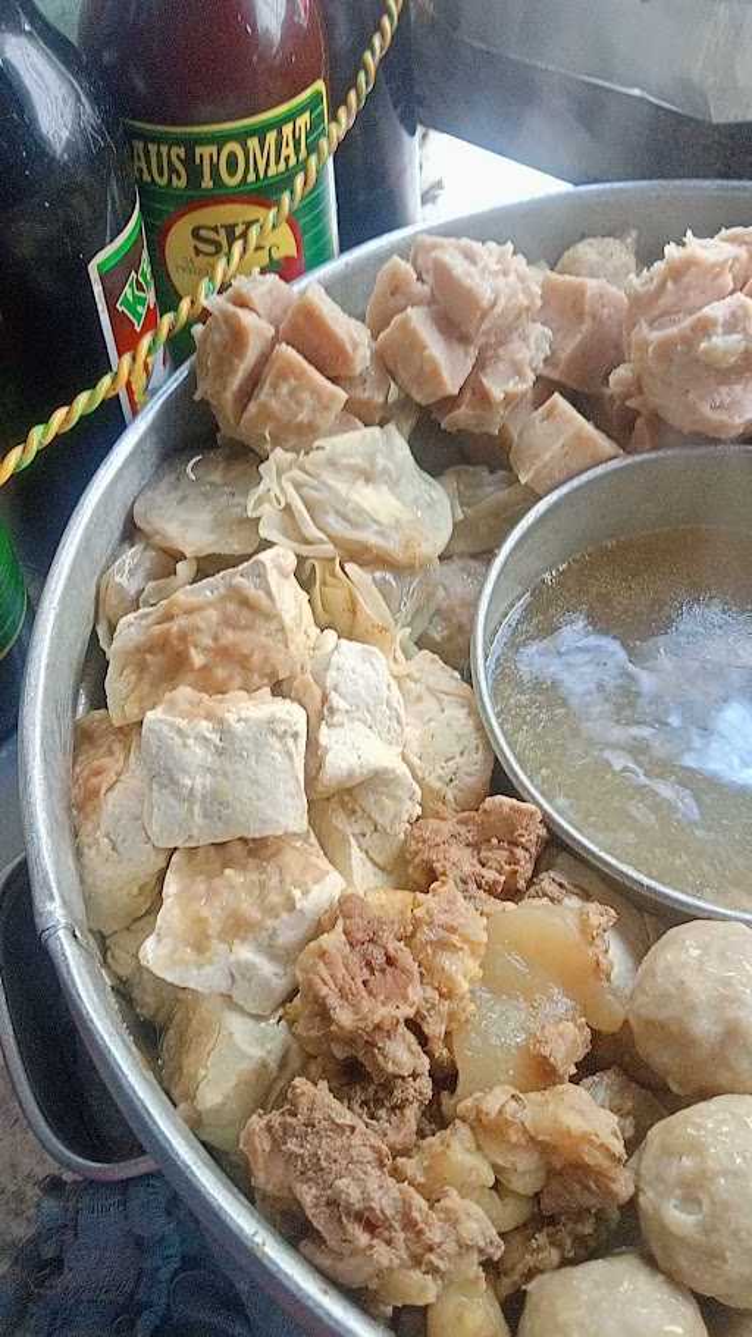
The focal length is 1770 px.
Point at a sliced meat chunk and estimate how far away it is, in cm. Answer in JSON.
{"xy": [231, 360], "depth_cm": 48.3}
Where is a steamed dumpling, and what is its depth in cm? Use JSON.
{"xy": [353, 501], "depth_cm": 48.3}
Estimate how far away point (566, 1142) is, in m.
0.384
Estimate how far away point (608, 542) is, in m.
0.539
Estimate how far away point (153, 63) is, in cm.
48.7
